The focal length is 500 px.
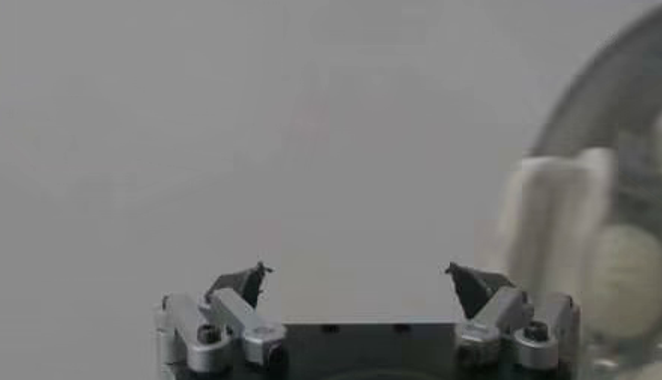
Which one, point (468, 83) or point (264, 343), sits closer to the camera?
point (264, 343)

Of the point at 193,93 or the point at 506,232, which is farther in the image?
the point at 193,93

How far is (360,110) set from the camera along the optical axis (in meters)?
0.604

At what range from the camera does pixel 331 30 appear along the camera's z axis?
0.599m

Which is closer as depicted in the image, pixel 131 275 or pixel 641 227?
pixel 641 227

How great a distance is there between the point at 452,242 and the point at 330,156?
7.26 inches

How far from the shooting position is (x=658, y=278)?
0.321 metres

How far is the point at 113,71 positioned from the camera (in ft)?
1.876

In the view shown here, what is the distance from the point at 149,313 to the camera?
0.582 meters

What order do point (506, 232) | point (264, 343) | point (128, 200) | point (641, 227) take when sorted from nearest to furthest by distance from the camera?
point (264, 343) < point (506, 232) < point (641, 227) < point (128, 200)

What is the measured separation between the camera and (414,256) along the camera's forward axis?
613 mm

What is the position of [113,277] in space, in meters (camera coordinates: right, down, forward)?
(-0.251, 0.100, 0.577)

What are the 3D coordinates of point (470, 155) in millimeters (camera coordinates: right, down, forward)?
(174, -44, 616)

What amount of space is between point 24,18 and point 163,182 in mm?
248

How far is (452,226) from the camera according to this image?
61.7 cm

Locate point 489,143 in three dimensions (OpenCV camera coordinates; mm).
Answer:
(199, -59, 617)

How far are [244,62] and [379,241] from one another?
0.890 ft

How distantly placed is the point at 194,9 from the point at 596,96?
0.452 metres

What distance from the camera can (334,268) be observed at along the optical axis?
603 millimetres

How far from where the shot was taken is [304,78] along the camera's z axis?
0.597 meters

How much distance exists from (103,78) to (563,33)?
0.569m

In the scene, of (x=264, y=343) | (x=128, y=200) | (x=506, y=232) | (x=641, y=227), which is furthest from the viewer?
(x=128, y=200)

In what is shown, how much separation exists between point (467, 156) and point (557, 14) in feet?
0.716
